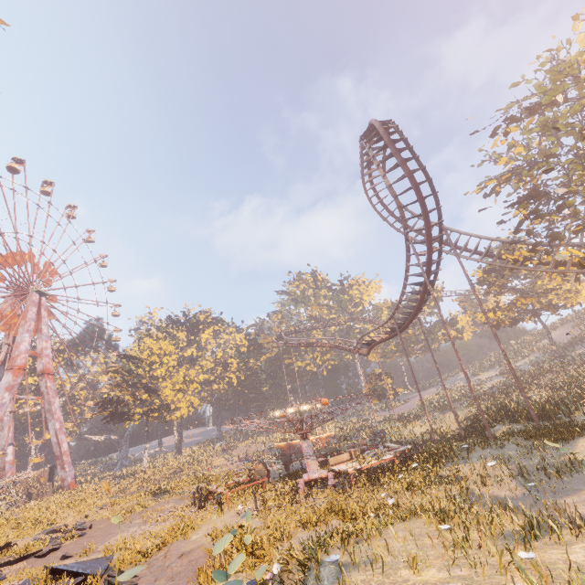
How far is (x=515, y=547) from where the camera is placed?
182 inches

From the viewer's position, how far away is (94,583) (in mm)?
8898

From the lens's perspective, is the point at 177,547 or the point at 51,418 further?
the point at 51,418

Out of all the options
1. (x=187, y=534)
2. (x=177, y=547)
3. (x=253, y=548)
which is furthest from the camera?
(x=187, y=534)

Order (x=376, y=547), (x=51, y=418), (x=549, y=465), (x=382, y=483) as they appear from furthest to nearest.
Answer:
(x=51, y=418) → (x=382, y=483) → (x=549, y=465) → (x=376, y=547)

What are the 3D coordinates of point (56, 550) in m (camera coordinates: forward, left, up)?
(13.98, 11.30, -12.35)

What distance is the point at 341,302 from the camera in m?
73.1

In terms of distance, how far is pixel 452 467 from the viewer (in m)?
11.5

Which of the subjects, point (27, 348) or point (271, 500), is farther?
point (27, 348)

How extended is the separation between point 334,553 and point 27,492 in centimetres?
4787

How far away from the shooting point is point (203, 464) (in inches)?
1825

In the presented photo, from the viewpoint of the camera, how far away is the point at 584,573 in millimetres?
3689

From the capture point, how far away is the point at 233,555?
835 cm

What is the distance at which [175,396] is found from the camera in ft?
154

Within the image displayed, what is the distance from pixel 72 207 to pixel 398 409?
2810 inches

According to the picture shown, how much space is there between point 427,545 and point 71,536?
63.8ft

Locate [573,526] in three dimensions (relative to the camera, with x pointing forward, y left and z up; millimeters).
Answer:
(5328, -5120, -4254)

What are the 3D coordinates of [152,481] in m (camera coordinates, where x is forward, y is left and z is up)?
(37.44, 17.96, -24.16)

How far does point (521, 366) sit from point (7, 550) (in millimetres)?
57971

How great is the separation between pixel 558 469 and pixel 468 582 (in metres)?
7.50

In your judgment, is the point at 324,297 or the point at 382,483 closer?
the point at 382,483

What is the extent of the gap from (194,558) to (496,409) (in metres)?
21.4

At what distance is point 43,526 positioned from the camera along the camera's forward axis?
19984 mm
